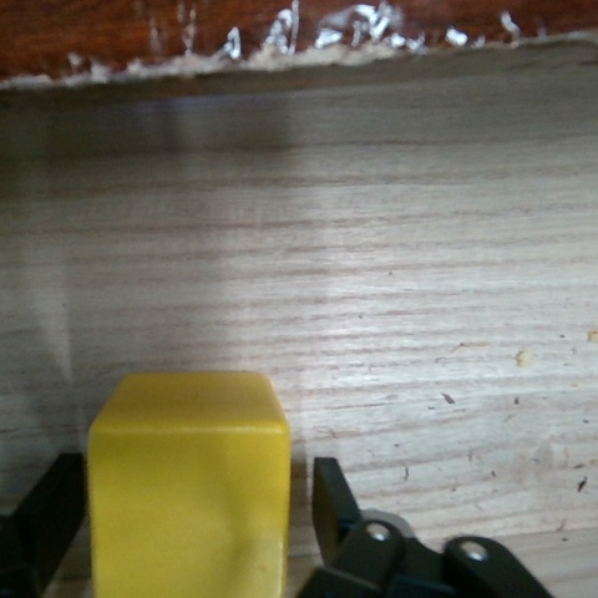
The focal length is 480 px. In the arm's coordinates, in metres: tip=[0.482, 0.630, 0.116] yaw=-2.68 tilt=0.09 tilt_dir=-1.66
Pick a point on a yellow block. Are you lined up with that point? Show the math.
Yellow block: pixel (187, 461)
Going straight down, the gripper lands at: (201, 476)
Gap right in the image: about -0.003 m
Gap up in the image: about 0.024 m
Image right, in the arm's axes = (cos(yaw), sin(yaw)) = (cos(-2.68), sin(-2.68)) = (-0.895, -0.445)
Image up, in the arm's axes = (-sin(yaw), cos(yaw)) = (0.445, -0.895)
Move = gap right * image right + gap up * image up = -0.003 * (-0.895, -0.445) + 0.024 * (0.445, -0.895) = (0.013, -0.020) m
Target = tip + move = (0.482, 0.630) + (0.013, -0.020) = (0.495, 0.610) m
Distance to move = sqrt(0.013^2 + (-0.020)^2) = 0.024 m
Lined up (within 0.02 m)? 0.024 >= 0.02, so no
